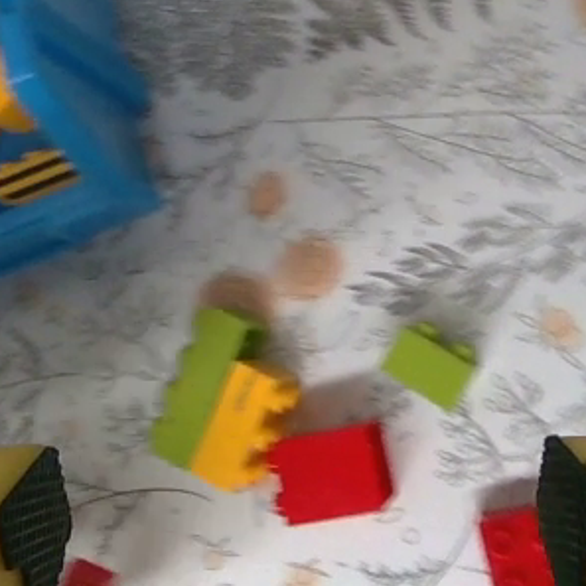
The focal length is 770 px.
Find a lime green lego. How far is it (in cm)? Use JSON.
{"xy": [227, 340], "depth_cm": 30.9}
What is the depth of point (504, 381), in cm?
30.6
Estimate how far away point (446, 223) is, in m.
0.325
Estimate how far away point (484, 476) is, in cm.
30.1
